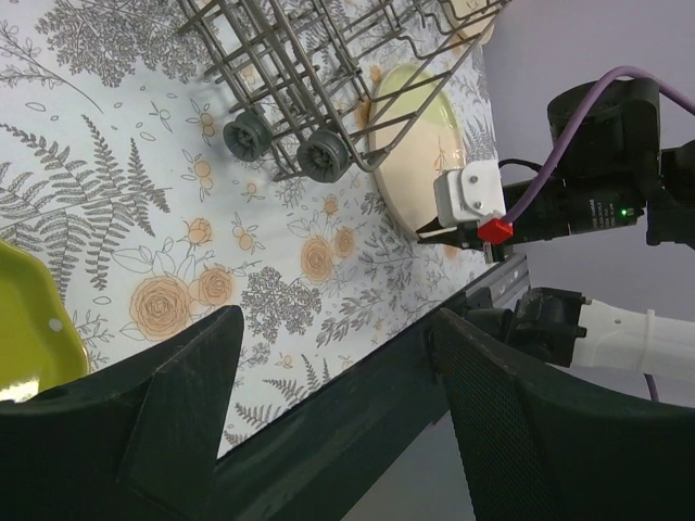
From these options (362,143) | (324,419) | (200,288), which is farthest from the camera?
(362,143)

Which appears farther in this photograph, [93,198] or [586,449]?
[93,198]

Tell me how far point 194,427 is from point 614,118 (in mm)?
334

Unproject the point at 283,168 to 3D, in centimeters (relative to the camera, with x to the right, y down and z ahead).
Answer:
(-4.4, -7.6, 33.7)

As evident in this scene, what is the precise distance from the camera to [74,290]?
0.232 m

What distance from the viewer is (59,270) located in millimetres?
227

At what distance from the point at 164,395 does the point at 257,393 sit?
0.247 metres

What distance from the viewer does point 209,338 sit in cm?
11.3

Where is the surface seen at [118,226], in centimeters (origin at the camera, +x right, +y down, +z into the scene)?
(-13.1, -2.3, 25.1)

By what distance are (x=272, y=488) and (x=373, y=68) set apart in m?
0.417

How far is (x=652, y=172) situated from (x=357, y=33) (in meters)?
0.295

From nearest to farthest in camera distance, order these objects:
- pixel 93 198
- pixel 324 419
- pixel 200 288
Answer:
pixel 93 198 < pixel 200 288 < pixel 324 419

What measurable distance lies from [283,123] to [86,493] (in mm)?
317

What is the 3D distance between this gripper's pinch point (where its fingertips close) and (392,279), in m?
0.323

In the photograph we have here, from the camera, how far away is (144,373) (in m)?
0.086

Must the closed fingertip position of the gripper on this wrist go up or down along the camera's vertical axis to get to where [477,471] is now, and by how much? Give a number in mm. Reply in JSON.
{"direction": "down", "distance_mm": 31}

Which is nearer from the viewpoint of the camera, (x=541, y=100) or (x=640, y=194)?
(x=640, y=194)

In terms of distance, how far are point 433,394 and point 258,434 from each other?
0.879ft

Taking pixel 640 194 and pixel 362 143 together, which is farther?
pixel 362 143

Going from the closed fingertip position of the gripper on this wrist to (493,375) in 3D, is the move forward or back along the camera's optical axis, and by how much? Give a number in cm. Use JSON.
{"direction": "back", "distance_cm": 6.0}

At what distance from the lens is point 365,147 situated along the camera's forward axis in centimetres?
44.2

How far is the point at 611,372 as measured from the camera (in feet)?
2.382

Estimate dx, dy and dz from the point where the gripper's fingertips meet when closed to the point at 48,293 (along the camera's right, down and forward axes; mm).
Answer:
(-139, -4, 54)

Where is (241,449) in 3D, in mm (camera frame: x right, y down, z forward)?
(-71, 135, 308)

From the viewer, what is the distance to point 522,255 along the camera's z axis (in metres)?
0.788

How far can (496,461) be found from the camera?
0.288 ft

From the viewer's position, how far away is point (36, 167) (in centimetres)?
22.1
